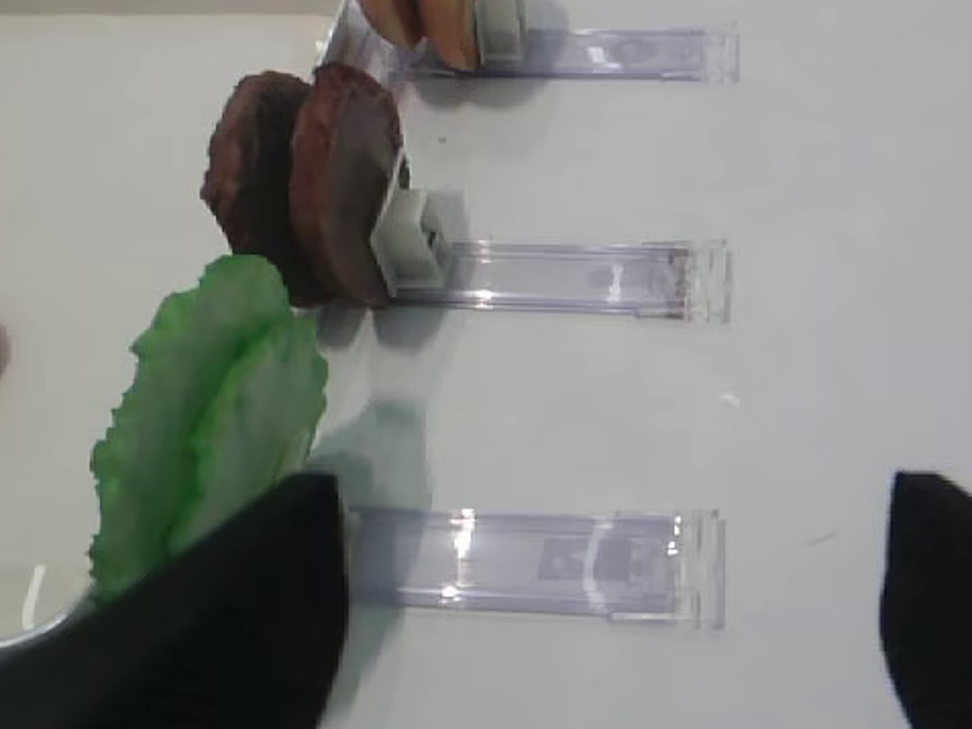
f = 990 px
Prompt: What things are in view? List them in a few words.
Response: Green lettuce-like pieces, brown patties, tan bun-like pieces, clear rails, pale holders, black gripper fingers

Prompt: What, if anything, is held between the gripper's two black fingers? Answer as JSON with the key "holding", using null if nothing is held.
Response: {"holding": null}

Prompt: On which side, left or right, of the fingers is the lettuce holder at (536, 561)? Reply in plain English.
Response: To bring the tool in line with the lettuce holder at (536, 561), nudge it left.

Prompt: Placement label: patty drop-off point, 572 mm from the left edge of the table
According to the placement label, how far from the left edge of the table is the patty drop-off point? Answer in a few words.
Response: 572 mm

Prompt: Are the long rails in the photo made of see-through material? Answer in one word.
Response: Yes

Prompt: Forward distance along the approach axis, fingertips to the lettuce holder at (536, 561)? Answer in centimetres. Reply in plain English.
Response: Looking down the gripper's axis, the fingertips are behind the lettuce holder at (536, 561) by 18.6 cm.

